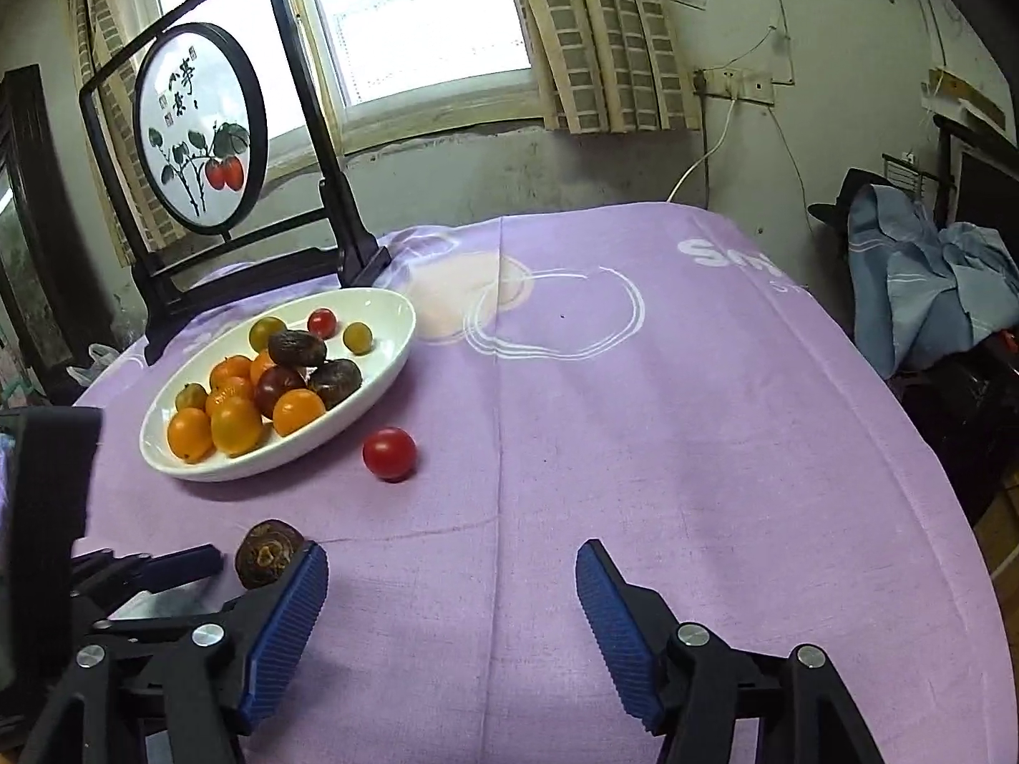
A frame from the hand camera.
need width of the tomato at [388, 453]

~3.1 centimeters.

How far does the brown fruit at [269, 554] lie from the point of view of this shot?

~20.2 centimeters.

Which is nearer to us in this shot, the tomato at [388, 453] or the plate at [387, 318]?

The tomato.

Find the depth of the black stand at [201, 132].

~36.3 centimeters.

